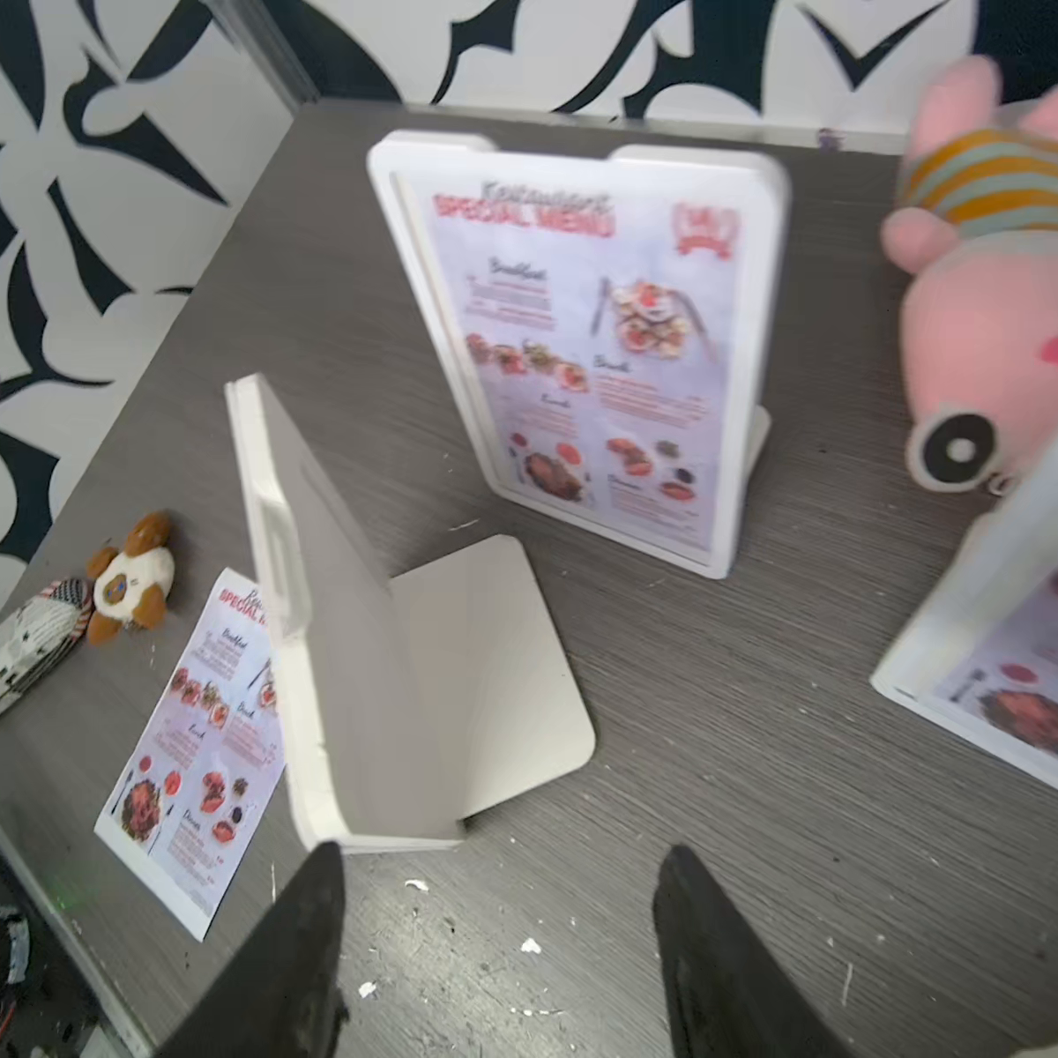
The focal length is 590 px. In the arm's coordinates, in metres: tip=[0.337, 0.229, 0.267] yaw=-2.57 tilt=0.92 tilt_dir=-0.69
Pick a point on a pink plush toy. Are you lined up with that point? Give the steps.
Pink plush toy: at (1030, 299)
Going straight down, the gripper lands at: (700, 822)
Offset right in the image ≈ 0.170 m
Offset up in the image ≈ 0.201 m
Image right, in the arm's axes = (cos(yaw), sin(yaw)) = (cos(-2.57), sin(-2.57)) = (-0.841, -0.541)
Image up, in the arm's axes = (-sin(yaw), cos(yaw)) = (0.541, -0.841)
Move = offset right × image right + offset up × image up = 0.170 × (-0.841, -0.541) + 0.201 × (0.541, -0.841) = (-0.034, -0.261) m
Goal = tip + move = (0.337, 0.229) + (-0.034, -0.261) = (0.303, -0.032) m
Distance to move = √((-0.034)² + (-0.261)²) = 0.263 m
Lined up (within 0.02 m)? 0.263 ≥ 0.02, so no
